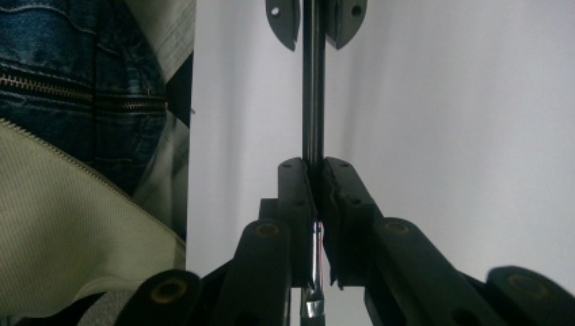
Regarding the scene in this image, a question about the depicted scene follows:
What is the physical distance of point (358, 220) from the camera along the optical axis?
0.072 metres

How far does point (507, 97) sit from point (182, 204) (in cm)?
29.0

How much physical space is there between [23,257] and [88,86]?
0.129 meters

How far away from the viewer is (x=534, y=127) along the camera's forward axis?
7.69 inches

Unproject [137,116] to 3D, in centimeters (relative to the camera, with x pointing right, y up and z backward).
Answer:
(-12.6, 3.9, -24.8)

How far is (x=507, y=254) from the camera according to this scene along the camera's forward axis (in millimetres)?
211

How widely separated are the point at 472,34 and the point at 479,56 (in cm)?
1.4

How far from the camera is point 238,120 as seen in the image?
0.200 meters

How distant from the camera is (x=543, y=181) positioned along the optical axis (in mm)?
201

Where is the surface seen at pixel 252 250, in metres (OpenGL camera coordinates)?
(-0.007, -0.018, -0.061)

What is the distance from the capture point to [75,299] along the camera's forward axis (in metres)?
0.302

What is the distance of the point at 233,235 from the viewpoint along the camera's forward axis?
215 mm

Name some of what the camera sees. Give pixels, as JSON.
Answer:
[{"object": "metal shaft", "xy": [312, 102]}]

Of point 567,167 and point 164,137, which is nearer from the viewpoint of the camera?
point 567,167

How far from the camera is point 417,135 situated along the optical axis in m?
0.198

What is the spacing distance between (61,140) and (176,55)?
0.129 m

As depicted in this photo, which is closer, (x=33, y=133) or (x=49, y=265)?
(x=33, y=133)

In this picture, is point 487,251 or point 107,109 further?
point 107,109
